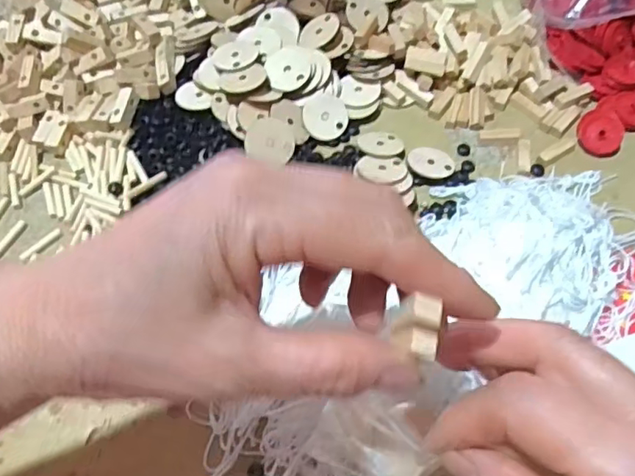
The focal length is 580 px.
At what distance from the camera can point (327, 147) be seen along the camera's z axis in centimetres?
43.3

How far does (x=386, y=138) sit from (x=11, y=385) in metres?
0.32

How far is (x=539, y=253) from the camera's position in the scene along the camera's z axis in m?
0.33

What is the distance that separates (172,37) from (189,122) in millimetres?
90

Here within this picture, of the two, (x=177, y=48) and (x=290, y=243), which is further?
(x=177, y=48)

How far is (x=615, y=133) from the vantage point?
0.41 meters

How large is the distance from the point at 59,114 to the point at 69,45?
0.05m

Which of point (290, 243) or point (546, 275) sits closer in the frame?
point (290, 243)

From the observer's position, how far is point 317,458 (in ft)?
1.02

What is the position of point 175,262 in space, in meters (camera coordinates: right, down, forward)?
(-0.038, 0.007, 0.157)

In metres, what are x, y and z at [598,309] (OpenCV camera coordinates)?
(0.165, 0.042, 0.340)

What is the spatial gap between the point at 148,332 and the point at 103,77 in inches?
13.78

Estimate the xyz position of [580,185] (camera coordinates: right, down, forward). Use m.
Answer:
(0.183, -0.037, 0.403)

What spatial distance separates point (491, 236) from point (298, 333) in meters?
0.20

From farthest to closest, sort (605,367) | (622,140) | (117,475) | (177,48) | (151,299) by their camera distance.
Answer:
1. (177,48)
2. (622,140)
3. (117,475)
4. (605,367)
5. (151,299)

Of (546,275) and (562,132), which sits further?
(562,132)

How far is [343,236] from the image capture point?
16.3 centimetres

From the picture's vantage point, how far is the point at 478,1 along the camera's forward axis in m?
0.51

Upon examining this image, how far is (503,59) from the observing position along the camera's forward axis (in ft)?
1.46

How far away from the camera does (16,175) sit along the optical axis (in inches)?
16.57

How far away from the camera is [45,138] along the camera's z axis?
0.42 metres

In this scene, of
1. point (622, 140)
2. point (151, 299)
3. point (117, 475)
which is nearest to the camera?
point (151, 299)

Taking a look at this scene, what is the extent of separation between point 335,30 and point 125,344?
35.0cm
